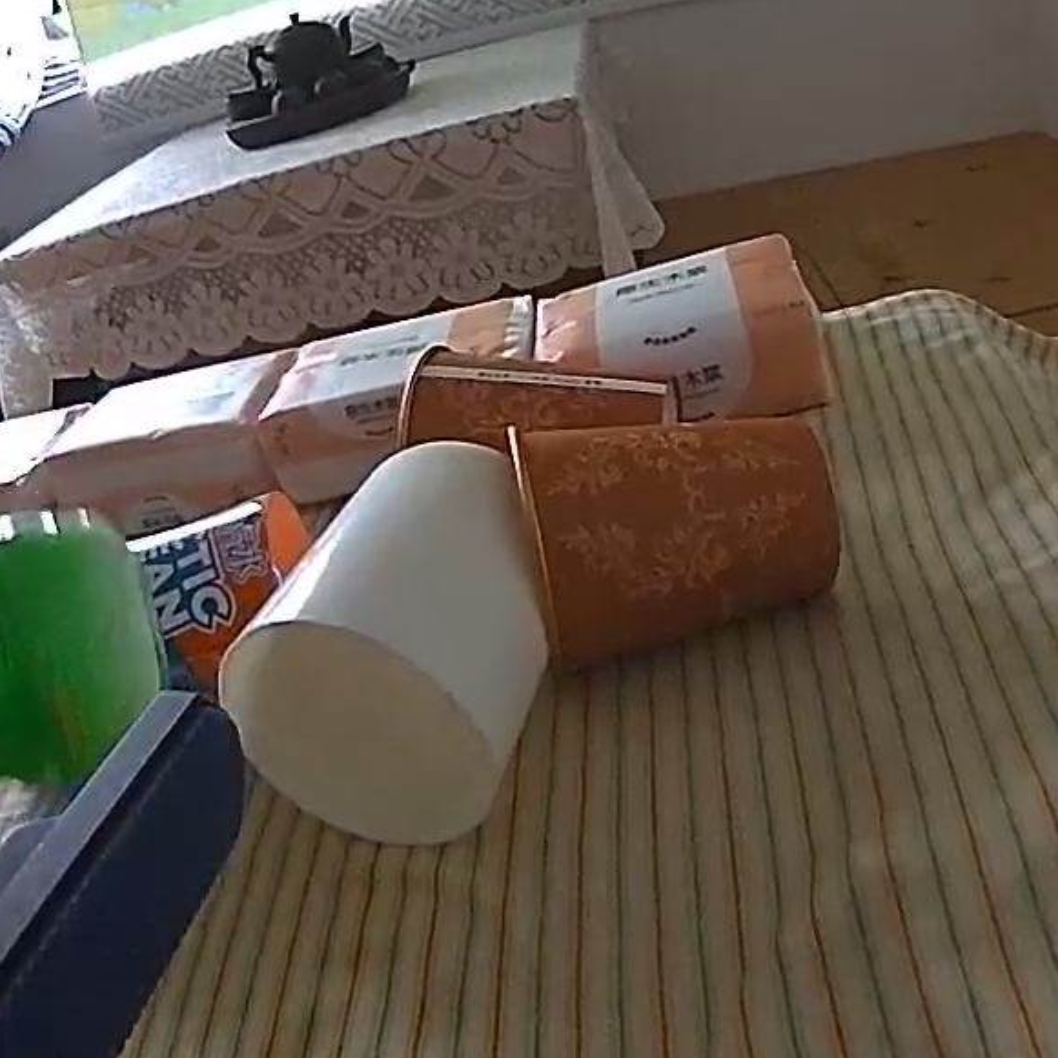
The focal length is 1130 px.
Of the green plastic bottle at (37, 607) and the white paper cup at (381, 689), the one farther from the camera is the white paper cup.
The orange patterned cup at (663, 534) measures 5.7 cm across.
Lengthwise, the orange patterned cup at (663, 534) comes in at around 8.4 cm.
